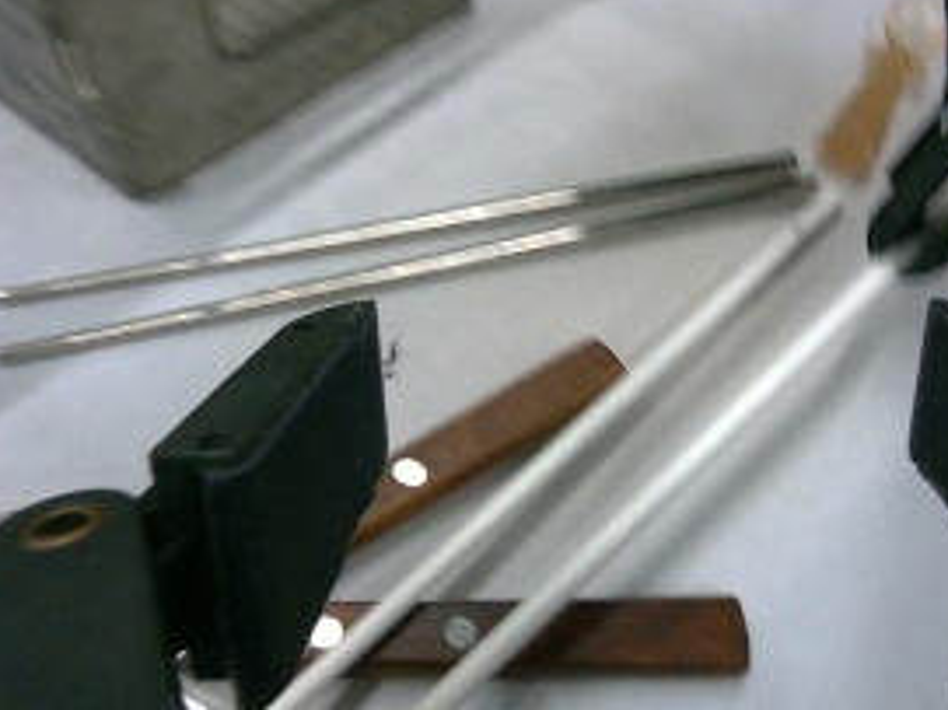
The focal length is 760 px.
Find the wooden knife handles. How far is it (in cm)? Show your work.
Pixel: (487, 435)
Opposite edges: (462, 414), (492, 465)
Span in pixels = √((492 - 462)² + (465 - 414)²) = 59 px
Physical span ≈ 1.4 cm
Distance = focal length · physical span / span in pixels = 760 · 1.4 / 59 = 18.0 cm
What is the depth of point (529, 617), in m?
0.156
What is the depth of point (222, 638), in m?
0.066
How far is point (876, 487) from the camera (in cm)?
19.8
